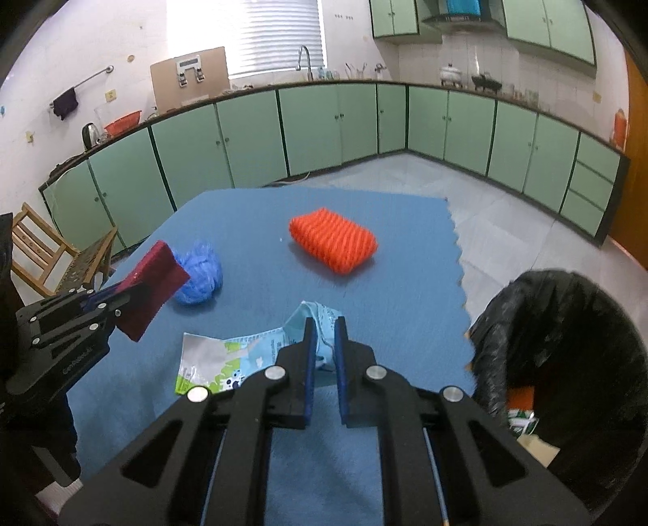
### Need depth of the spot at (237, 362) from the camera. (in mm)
151 millimeters

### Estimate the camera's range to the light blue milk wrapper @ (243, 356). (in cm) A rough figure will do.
15 centimeters

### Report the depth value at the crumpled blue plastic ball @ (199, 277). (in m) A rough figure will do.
0.26 meters

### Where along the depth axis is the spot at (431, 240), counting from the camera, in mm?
328 millimeters

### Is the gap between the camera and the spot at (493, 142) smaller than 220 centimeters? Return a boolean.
true

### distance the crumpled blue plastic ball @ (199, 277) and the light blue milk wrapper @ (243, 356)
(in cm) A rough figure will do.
15 centimeters

